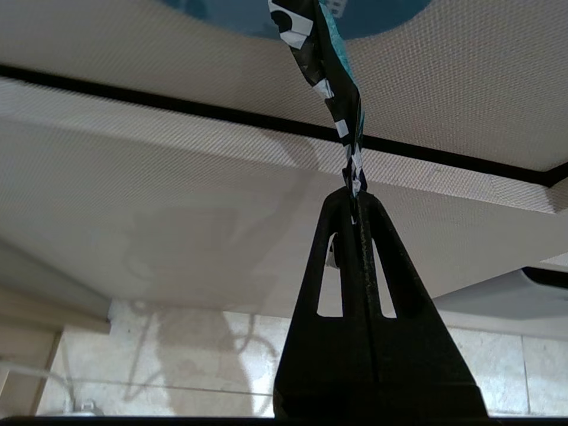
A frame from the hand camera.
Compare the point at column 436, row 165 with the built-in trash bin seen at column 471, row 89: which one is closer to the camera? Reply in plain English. Of the point at column 436, row 165 and the built-in trash bin seen at column 471, row 89, the shallower in depth is the built-in trash bin seen at column 471, row 89.
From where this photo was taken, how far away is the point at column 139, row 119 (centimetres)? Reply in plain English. The z-distance from the camera to the point at column 139, row 119 is 15.5 centimetres.
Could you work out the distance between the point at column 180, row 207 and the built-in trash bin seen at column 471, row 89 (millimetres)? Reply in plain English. The point at column 180, row 207 and the built-in trash bin seen at column 471, row 89 sit about 158 millimetres from each other.
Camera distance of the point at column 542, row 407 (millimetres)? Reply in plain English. The point at column 542, row 407 lies at roughly 660 millimetres from the camera.
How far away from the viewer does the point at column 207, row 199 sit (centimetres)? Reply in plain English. The distance between the lens and the point at column 207, row 199 is 20.3 centimetres.
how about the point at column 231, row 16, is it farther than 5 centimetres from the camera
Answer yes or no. yes
